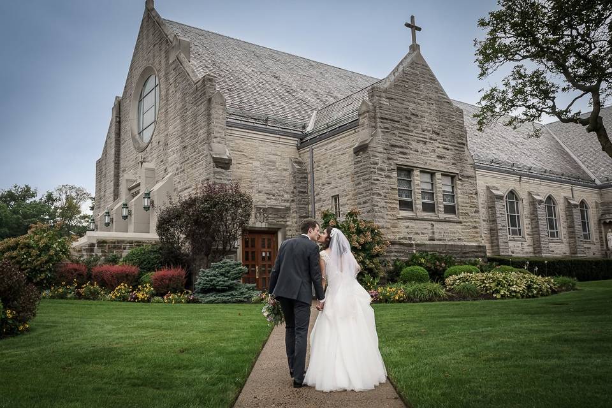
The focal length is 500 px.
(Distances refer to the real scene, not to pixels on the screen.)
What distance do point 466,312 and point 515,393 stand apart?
6.52 meters

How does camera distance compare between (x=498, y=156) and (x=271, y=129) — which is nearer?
(x=271, y=129)

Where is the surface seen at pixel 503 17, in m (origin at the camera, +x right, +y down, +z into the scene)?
(5.13, -4.83, 12.93)

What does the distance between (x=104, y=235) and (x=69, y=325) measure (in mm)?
10491

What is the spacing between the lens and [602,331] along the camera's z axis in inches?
324

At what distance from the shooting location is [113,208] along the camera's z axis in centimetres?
2541

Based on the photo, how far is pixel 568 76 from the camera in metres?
12.7

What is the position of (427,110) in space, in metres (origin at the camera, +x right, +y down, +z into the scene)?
(4.97, -3.82, 20.44)

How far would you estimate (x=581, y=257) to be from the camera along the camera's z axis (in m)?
29.1

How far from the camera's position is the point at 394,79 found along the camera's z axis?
64.5 ft

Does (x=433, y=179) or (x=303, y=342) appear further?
(x=433, y=179)

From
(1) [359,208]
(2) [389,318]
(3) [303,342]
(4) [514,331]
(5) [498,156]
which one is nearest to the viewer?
(3) [303,342]

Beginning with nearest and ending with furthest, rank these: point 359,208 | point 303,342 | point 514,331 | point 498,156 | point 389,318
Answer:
point 303,342
point 514,331
point 389,318
point 359,208
point 498,156

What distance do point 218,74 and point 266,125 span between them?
4301 millimetres

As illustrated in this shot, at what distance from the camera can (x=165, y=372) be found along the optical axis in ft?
20.7

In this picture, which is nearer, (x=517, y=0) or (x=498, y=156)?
(x=517, y=0)

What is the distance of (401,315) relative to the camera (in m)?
11.4

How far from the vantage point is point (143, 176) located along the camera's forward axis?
2370 cm

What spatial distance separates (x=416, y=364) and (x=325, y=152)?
14715 mm

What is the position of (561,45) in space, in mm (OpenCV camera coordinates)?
(6564, -4063, 12805)

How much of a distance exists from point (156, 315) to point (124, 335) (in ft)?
9.61

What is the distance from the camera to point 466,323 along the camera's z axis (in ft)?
32.1

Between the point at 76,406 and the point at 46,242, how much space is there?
13.4 meters
